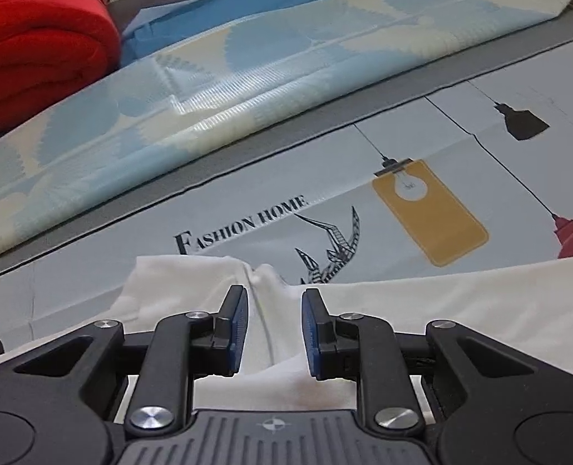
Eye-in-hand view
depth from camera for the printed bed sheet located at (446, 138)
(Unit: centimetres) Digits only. 39.6
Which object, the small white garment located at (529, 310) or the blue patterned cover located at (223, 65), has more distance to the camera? blue patterned cover
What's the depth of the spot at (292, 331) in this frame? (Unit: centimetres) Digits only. 29.8
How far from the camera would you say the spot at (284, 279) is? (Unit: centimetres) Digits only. 33.0
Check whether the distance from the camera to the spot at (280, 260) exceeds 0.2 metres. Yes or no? Yes.
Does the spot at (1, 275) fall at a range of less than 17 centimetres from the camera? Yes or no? No.
